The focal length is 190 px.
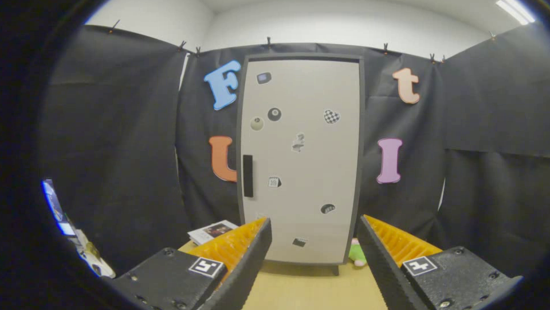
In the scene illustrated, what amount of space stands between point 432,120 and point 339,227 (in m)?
0.993

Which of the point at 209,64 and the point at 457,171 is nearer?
the point at 457,171

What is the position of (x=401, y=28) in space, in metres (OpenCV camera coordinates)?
(0.923, -1.168, 0.894)

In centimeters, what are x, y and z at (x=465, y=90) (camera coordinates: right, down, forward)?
(108.0, -44.3, 59.5)

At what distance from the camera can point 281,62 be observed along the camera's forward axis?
1.758 ft

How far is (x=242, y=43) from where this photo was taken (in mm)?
1225

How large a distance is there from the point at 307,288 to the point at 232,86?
50.75 inches

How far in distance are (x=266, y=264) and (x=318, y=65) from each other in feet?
3.133

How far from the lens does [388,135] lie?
0.952m

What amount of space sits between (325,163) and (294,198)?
15.7 centimetres

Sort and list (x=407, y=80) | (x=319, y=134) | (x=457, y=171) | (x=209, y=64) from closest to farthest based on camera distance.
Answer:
(x=319, y=134) → (x=457, y=171) → (x=407, y=80) → (x=209, y=64)

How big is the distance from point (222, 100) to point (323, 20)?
1046 mm

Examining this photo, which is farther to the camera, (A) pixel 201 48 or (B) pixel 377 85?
(A) pixel 201 48

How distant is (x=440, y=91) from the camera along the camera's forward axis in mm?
817

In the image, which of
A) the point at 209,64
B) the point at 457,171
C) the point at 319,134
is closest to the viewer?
the point at 319,134

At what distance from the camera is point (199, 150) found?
3.732 feet

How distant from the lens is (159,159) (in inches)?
40.62

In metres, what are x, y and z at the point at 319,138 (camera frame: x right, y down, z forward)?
(0.128, -0.054, 0.526)

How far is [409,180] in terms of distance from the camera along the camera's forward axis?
3.049 feet

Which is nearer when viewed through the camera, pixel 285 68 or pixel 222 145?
pixel 285 68

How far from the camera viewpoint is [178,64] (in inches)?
42.67

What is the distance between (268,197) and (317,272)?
0.487 metres

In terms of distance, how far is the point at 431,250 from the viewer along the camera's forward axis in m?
0.068
